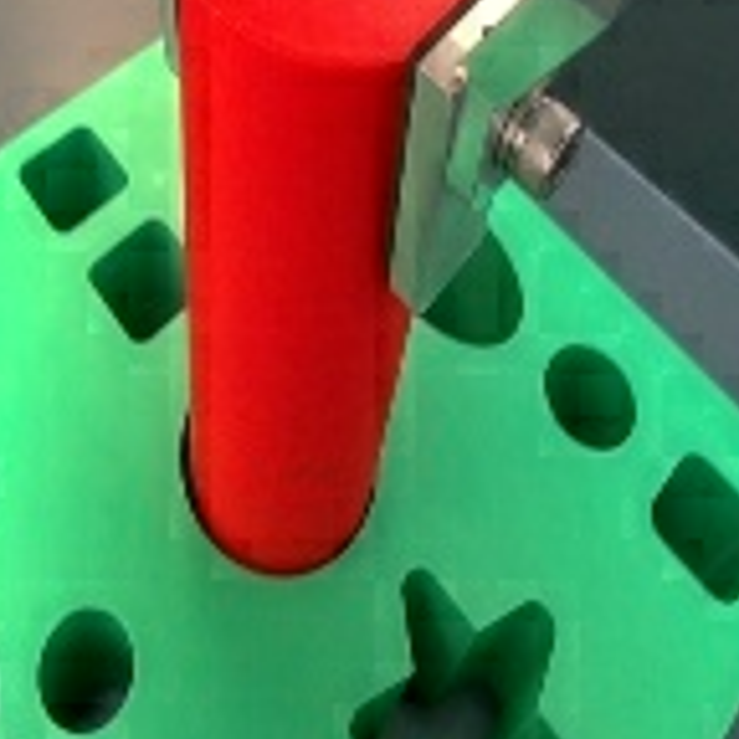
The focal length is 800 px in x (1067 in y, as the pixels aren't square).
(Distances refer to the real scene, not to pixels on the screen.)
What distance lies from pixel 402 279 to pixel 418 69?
0.03m

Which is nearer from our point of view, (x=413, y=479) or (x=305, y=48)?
(x=305, y=48)

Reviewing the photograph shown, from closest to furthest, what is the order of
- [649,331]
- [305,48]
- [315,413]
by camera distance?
[305,48]
[315,413]
[649,331]

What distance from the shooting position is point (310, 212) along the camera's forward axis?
4.87 inches

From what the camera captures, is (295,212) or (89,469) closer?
(295,212)

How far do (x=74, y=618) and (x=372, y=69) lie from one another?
0.13 m

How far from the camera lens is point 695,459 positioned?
242 mm

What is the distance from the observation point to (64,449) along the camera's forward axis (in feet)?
0.67

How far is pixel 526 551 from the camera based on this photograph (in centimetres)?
21.8

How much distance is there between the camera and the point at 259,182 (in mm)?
121

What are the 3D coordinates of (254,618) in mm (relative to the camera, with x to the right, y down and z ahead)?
(-29, 45, 197)

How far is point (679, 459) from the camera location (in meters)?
0.24

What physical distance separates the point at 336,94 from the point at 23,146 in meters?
0.17

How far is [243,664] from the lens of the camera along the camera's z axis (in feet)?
0.63

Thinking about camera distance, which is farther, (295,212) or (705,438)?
(705,438)

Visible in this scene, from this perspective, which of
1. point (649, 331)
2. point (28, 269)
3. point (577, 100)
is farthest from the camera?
point (577, 100)

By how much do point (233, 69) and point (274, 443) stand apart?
6.9 centimetres

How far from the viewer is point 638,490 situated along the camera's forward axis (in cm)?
23.2

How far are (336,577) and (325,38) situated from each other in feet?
0.40

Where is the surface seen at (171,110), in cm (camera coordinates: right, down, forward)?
(-6.6, -6.5, 26.0)

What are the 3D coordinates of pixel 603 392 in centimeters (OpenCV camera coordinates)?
(7.1, 0.5, 25.5)

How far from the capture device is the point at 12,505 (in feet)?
0.65

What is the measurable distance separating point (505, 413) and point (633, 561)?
0.04 meters
